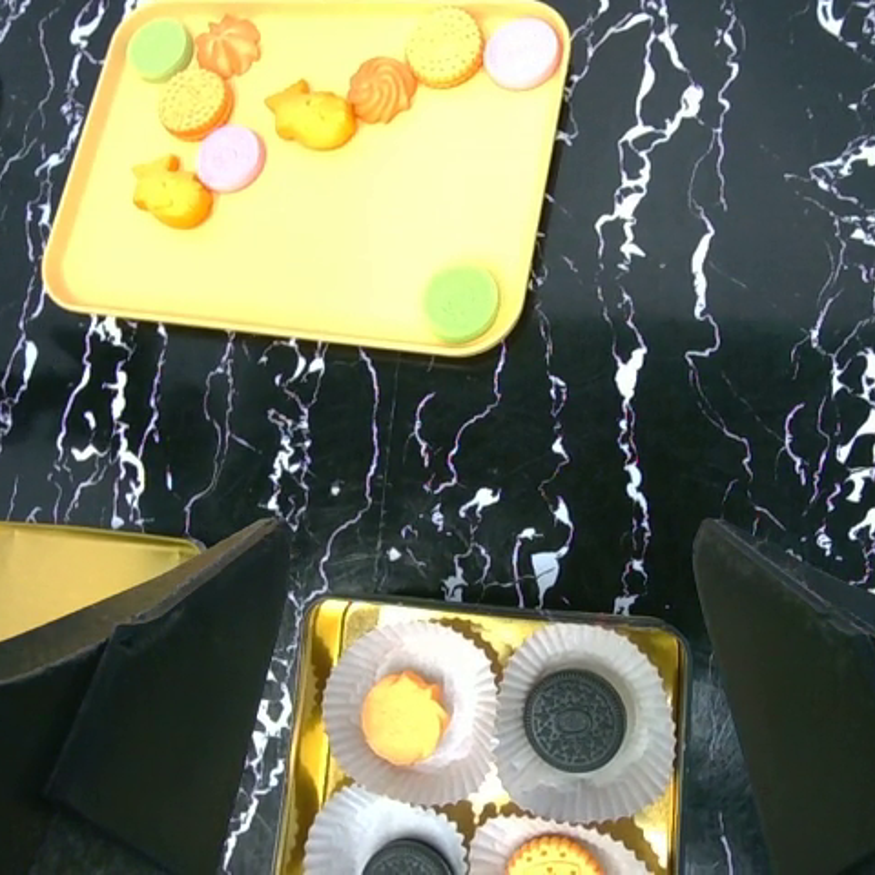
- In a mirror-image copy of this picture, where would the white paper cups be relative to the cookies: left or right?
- Left
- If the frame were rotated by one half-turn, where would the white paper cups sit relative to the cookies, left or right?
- Left
